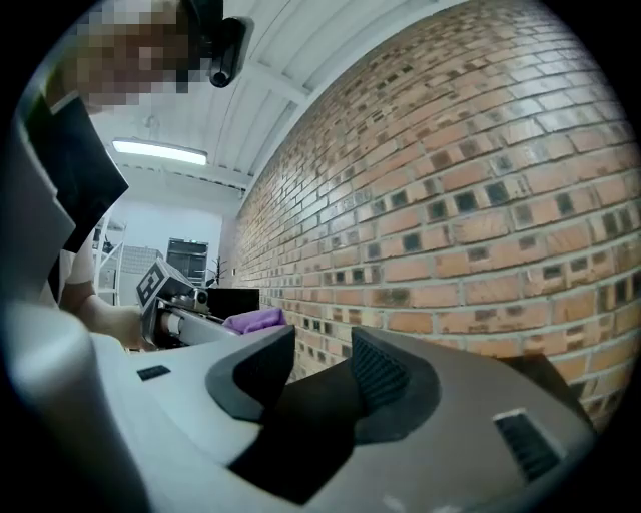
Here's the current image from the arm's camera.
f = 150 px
pixel x=233, y=165 distance from viewpoint:
193.0 cm
farther from lens, pixel x=195, y=297 or pixel x=346, y=340:
Pixel x=346, y=340
depth order pixel x=326, y=338 vs pixel x=200, y=169 - farther:
Pixel x=200, y=169
nearest to cam (pixel x=353, y=383|pixel x=216, y=149):
Pixel x=353, y=383
